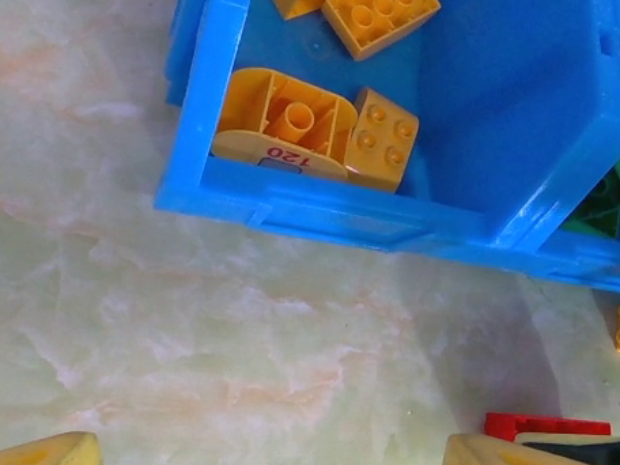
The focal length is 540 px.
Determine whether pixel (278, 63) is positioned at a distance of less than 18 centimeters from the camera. no
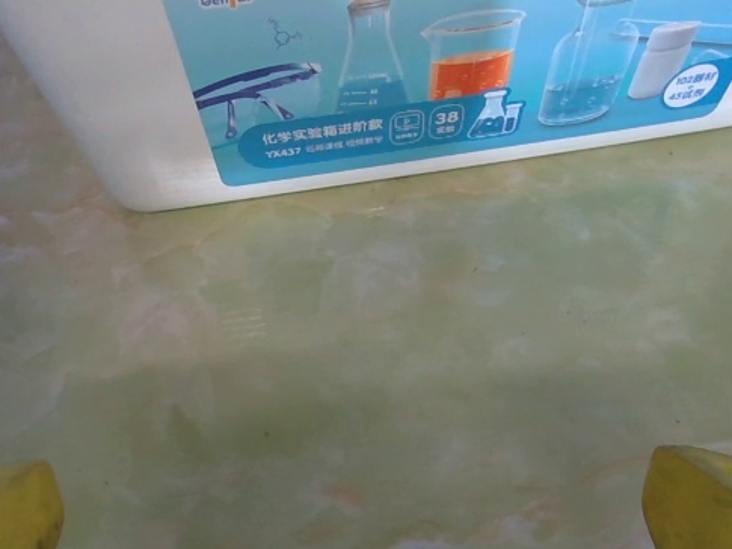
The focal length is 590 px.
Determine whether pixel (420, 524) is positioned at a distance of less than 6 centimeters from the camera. no
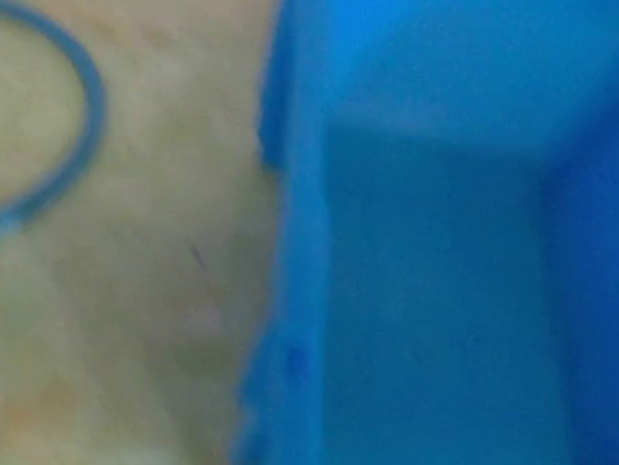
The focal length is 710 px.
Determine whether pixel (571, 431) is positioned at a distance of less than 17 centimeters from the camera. no
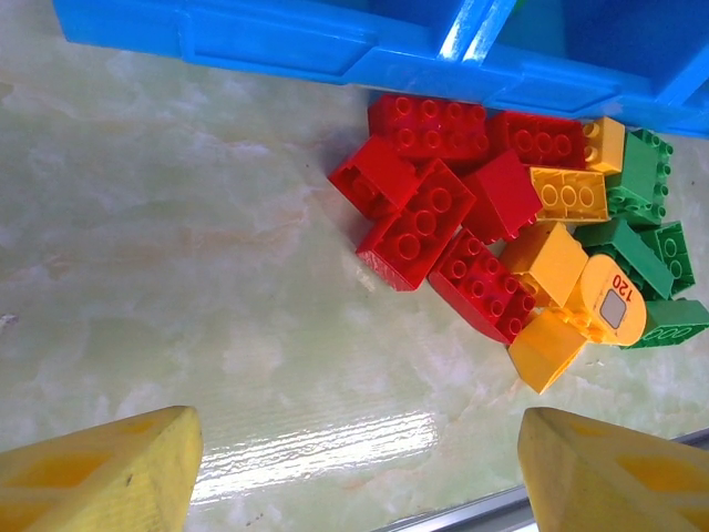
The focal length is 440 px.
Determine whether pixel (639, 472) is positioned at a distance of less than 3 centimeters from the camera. no
